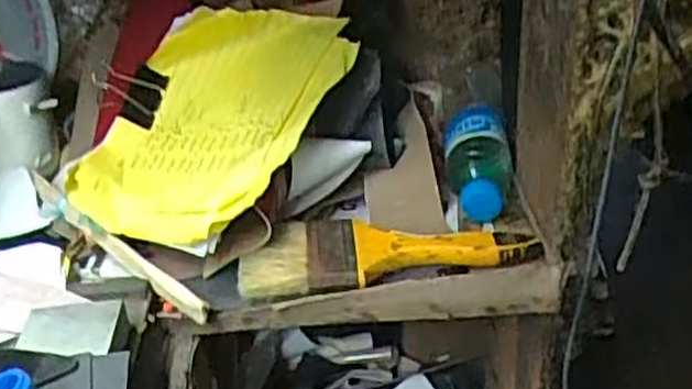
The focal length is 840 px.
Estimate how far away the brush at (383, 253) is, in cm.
60.9
